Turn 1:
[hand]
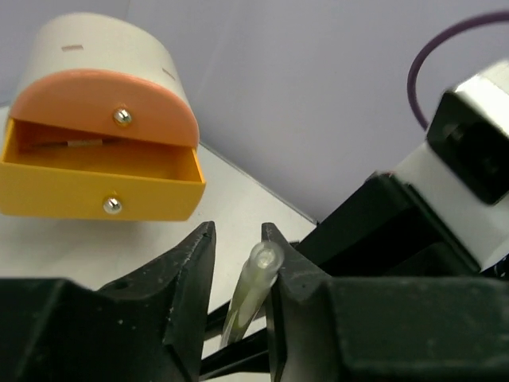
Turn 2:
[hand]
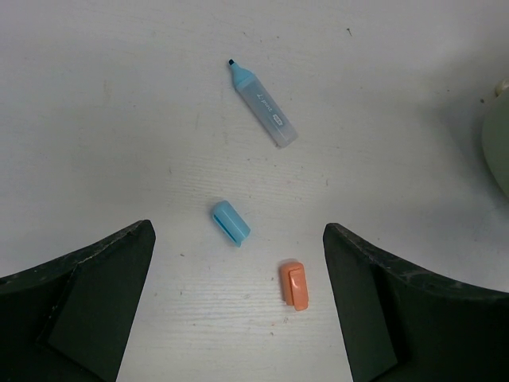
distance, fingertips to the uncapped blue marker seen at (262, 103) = 0.198 meters.
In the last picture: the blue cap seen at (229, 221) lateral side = Left.
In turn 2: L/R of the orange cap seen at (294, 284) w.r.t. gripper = Right.
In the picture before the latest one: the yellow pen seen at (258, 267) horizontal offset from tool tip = Right: 0.008 meters.
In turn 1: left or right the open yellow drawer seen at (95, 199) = Left.
